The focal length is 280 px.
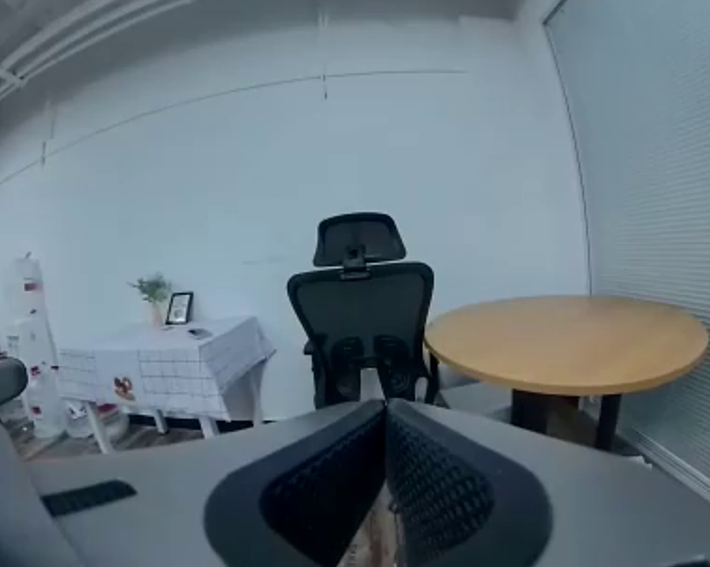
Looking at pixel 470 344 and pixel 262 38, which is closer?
pixel 470 344

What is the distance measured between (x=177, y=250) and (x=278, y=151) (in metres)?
0.85

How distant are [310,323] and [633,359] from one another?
3.249 ft

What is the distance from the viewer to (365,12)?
141.6 cm

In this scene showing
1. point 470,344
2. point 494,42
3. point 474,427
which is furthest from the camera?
point 494,42

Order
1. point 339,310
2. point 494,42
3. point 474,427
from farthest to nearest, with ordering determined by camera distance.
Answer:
point 494,42 > point 339,310 > point 474,427

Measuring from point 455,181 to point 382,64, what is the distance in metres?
0.86

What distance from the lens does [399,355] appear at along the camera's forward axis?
1069 mm

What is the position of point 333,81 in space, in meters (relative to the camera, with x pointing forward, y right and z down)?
(1.474, -0.157, -1.197)

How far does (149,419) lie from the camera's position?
1706mm

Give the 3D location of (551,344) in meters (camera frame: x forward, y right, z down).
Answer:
(0.684, 0.549, 0.181)

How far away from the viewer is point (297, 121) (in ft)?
4.94

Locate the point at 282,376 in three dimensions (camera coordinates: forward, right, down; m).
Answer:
(1.654, -0.434, 0.552)

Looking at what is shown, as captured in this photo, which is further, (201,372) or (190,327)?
(190,327)

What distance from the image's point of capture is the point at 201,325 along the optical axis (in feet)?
4.78

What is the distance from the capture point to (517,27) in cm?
132.0

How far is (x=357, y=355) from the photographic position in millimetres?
1078

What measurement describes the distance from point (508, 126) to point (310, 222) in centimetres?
132.9

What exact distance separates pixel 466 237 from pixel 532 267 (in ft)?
1.49

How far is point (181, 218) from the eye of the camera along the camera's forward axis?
1.59 metres

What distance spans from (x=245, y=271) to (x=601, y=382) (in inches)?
64.85

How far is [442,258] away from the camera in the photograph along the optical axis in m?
1.53
